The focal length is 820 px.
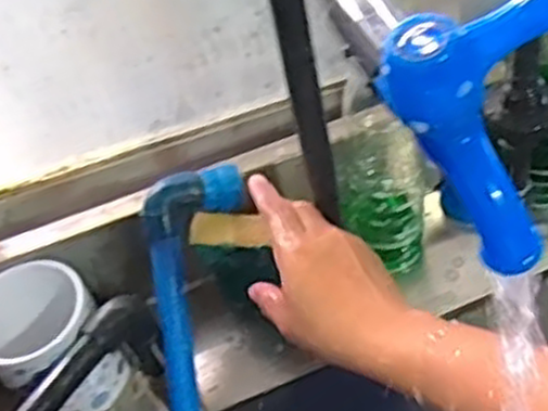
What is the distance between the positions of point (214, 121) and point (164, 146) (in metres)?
0.049

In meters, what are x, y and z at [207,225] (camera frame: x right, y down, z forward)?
(-0.043, 0.013, 0.593)

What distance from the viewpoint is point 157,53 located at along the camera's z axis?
693 mm

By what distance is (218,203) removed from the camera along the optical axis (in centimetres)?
59.0

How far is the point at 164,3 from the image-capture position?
0.666 metres

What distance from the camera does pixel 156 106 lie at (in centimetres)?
72.8

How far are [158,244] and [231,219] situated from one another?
0.168 ft

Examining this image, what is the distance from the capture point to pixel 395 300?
19.44 inches

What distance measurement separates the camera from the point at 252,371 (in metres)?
0.686

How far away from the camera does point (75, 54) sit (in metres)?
0.675

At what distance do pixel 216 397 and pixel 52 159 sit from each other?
9.65 inches

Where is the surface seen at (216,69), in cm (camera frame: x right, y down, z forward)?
(-4.6, -11.7, 72.2)

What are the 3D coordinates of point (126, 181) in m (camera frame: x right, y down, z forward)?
(-0.128, -0.022, 0.777)

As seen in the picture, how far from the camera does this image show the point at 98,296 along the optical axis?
647 millimetres

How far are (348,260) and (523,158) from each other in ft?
0.602

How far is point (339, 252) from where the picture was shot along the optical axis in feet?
1.656
